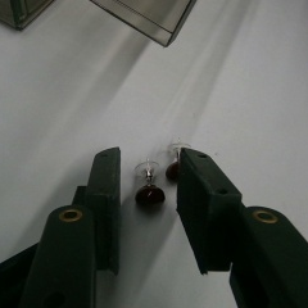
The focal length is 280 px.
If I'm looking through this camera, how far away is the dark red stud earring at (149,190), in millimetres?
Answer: 110 millimetres
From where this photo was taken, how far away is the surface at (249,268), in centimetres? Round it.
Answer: 7 centimetres
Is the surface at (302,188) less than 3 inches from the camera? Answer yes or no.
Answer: no
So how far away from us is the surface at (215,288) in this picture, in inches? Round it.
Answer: 4 inches
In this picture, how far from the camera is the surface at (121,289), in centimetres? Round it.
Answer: 10 centimetres
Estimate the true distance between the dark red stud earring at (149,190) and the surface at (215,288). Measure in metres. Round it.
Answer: 0.04 metres
